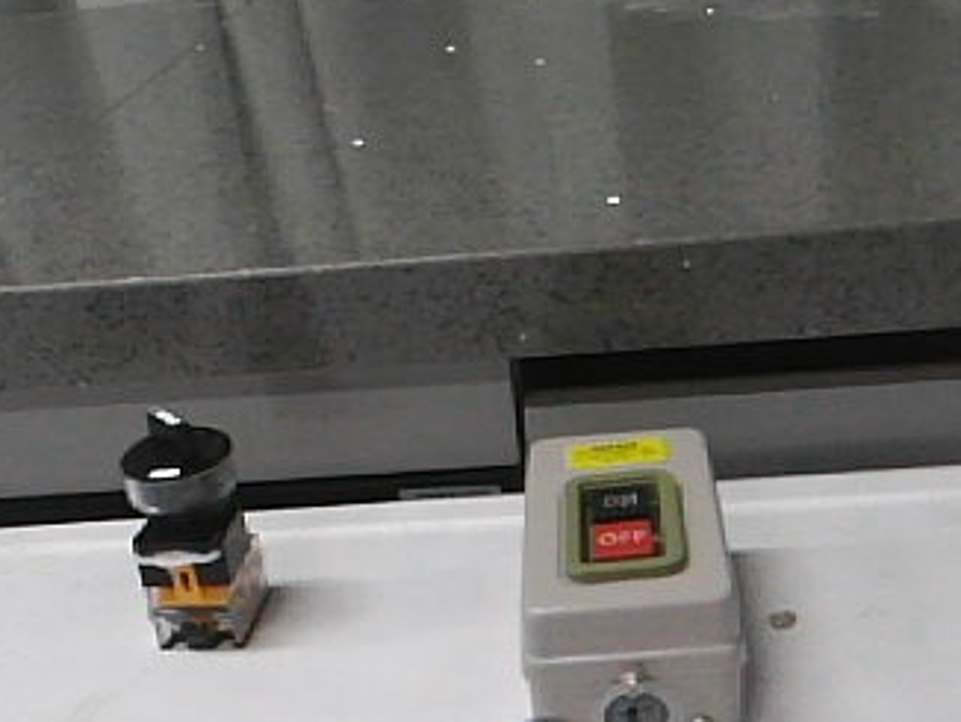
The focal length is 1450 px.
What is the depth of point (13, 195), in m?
0.616
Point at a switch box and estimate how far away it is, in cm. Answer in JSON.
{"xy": [635, 655], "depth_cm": 37.8}
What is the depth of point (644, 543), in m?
0.394
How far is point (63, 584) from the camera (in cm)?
51.1
